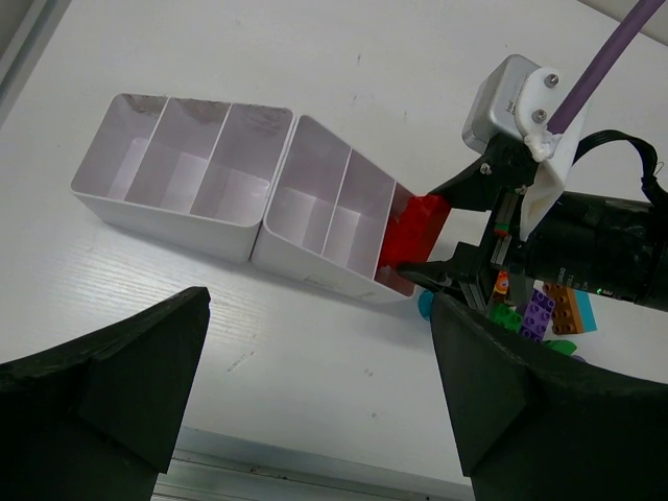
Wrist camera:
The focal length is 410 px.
Please tell me the depth of the white plastic divided tray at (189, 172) as seen from the camera. A rough figure will do. 15 inches.
Distance the end effector must still advance to draw level with the red lego? A rough figure will do. 6 inches.
what sideways move puts the gripper in line with the red lego? A rough figure will do. Right 3 inches.
Tell me whether the white plastic divided tray is left or right of the end effector. Left.
